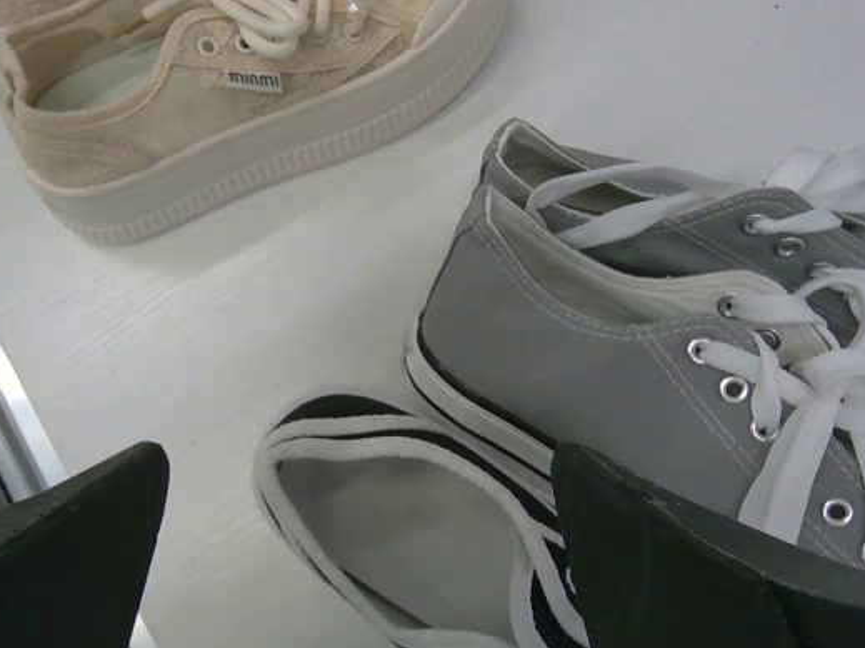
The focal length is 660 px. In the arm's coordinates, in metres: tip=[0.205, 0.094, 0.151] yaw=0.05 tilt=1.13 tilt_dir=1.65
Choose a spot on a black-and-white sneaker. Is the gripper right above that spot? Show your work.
Black-and-white sneaker: at (442, 552)
Spot straight below the gripper: (378, 502)
Gap right in the picture ≈ 0.027 m
Gap up in the picture ≈ -0.020 m
Picture right, in the arm's axes = (cos(yaw), sin(yaw)) = (cos(0.05), sin(0.05)) = (0.999, 0.050)
Picture up, in the arm's axes = (-sin(yaw), cos(yaw)) = (-0.050, 0.999)
Move = gap right × picture right + gap up × picture up = 0.027 × (0.999, 0.050) + (-0.020) × (-0.050, 0.999) = (0.028, -0.019) m
Goal = tip + move = (0.205, 0.094) + (0.028, -0.019) = (0.233, 0.075) m
Length of the move = √(0.028² + (-0.019)²) = 0.034 m
Lined up (within 0.02 m)? 0.034 ≥ 0.02, so no
